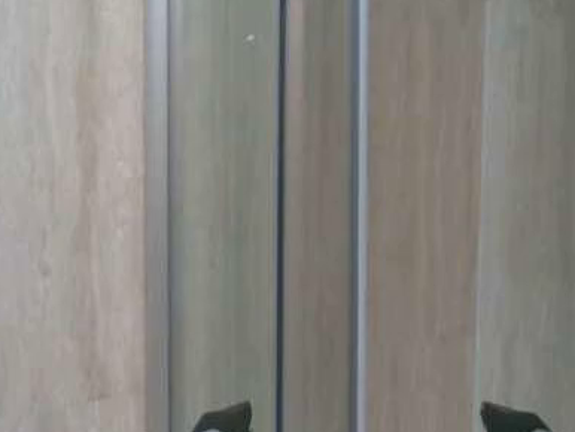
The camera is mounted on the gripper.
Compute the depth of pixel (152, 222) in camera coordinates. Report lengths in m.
roughly 0.819 m
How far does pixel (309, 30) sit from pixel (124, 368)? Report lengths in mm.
roughly 537 mm
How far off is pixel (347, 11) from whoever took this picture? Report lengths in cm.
roughly 47.1 cm
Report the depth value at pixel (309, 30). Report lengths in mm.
roughly 496 mm
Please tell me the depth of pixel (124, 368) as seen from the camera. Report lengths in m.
roughly 0.812 m
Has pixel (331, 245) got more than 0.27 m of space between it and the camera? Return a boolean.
true
